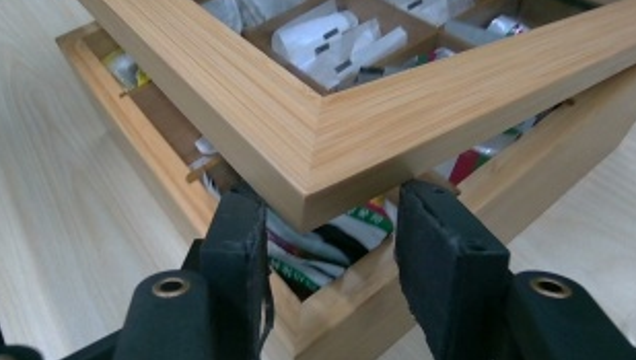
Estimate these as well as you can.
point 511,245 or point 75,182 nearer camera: point 511,245
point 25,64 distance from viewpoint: 362mm
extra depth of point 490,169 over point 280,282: 24mm
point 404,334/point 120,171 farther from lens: point 120,171
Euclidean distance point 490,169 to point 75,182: 243mm
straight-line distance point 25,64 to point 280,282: 346mm
